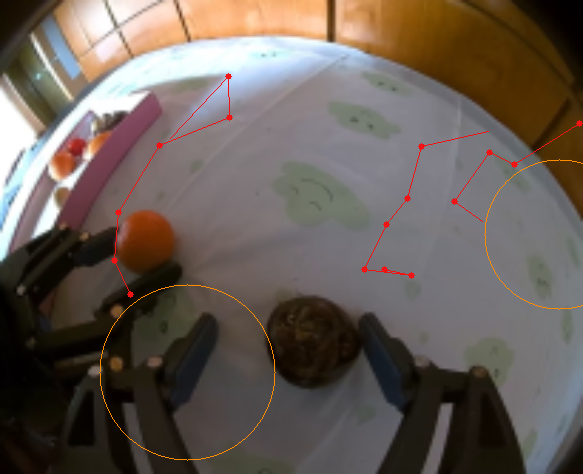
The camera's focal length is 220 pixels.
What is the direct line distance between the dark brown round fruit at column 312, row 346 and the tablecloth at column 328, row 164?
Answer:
120 mm
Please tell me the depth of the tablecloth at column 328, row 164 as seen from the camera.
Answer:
148 mm
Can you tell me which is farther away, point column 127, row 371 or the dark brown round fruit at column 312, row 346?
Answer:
the dark brown round fruit at column 312, row 346
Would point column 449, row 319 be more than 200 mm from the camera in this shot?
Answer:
nope
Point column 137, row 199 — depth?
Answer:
147 mm
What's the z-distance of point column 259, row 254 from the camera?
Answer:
129 mm
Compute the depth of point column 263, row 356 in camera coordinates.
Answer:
110 mm
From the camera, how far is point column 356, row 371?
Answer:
105 mm
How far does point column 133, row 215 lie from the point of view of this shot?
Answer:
109 mm
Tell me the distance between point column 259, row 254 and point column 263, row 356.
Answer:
58 mm
